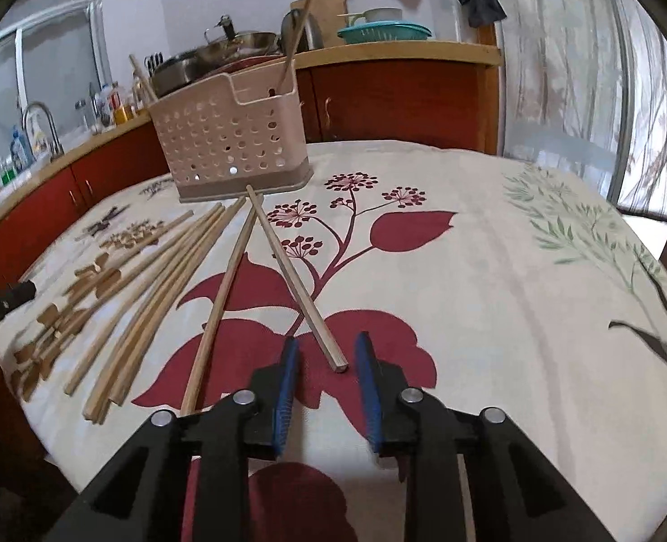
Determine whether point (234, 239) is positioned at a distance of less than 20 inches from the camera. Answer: Yes
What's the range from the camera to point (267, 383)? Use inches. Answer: About 3.4 inches
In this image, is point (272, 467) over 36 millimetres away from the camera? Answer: Yes
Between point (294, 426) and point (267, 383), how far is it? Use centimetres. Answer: About 3.2 centimetres
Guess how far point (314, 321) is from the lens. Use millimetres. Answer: About 139 millimetres
